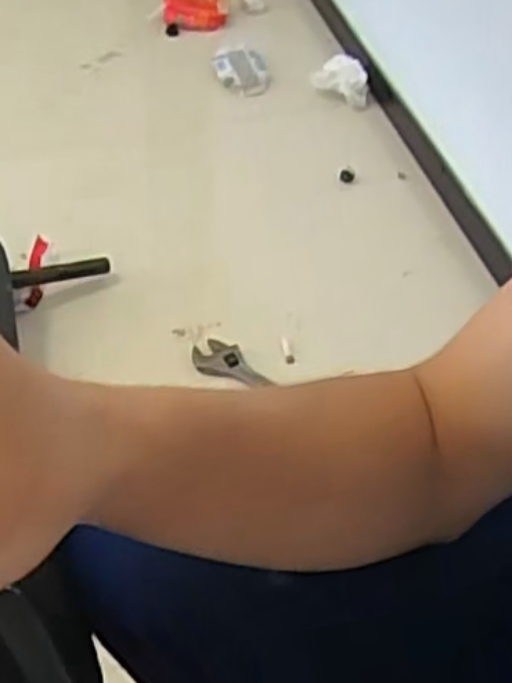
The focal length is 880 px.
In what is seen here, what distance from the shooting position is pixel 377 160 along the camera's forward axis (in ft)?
4.213

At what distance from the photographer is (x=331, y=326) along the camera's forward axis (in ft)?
3.554

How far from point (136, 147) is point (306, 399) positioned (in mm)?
1063

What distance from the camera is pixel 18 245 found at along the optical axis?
117.7 centimetres

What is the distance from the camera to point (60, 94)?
137.2 cm

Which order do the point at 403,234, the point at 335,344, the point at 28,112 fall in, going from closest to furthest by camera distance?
1. the point at 335,344
2. the point at 403,234
3. the point at 28,112

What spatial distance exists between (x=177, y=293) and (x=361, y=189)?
0.319 m

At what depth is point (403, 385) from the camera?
0.381 metres

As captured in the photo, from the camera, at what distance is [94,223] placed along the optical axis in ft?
3.924

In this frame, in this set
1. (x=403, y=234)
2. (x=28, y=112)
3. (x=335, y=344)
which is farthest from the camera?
(x=28, y=112)

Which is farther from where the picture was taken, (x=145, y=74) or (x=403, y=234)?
(x=145, y=74)

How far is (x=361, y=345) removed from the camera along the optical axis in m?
1.078

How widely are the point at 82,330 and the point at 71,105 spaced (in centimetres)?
44.3

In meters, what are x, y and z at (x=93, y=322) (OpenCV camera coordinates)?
(-0.202, -0.024, 1.094)

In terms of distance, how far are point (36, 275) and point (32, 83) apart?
0.468 meters

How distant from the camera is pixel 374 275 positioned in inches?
45.22

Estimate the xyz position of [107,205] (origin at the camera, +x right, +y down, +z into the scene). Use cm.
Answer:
(-20.8, -19.0, 122.9)

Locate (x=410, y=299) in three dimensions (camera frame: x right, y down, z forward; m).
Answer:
(0.198, -0.053, 1.132)

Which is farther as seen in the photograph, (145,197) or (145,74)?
(145,74)

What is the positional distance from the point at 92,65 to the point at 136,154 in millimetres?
205

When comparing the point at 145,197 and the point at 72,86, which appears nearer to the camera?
the point at 145,197

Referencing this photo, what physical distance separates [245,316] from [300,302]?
0.070 metres

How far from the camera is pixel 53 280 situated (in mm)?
1075
